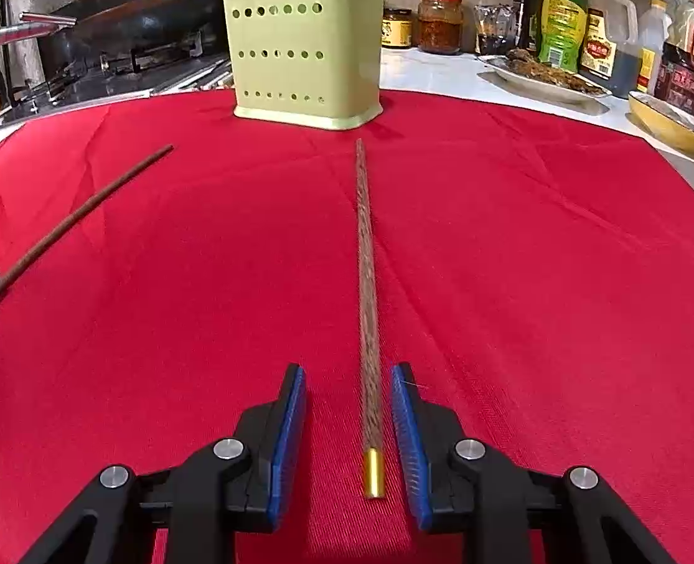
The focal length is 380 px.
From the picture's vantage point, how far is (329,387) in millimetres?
138

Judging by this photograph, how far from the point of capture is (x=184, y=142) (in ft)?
1.017

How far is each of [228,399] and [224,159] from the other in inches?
8.17

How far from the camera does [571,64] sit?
0.601 meters

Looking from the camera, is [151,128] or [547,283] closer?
[547,283]

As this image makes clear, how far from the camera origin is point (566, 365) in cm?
14.1

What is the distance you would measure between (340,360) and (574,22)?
81.4cm

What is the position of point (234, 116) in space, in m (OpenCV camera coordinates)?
(-0.114, -0.168, 0.353)

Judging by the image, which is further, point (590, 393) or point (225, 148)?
point (225, 148)

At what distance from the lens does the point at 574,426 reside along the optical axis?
120 millimetres

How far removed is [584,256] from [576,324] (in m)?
0.057

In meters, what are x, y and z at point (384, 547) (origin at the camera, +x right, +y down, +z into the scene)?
(0.011, 0.080, 0.096)

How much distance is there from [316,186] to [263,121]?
0.485 ft

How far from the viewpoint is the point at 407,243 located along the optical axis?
199mm

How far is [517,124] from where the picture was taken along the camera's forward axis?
1.115 ft

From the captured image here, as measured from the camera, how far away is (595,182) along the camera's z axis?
25.8 centimetres

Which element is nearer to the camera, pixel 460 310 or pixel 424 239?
pixel 460 310
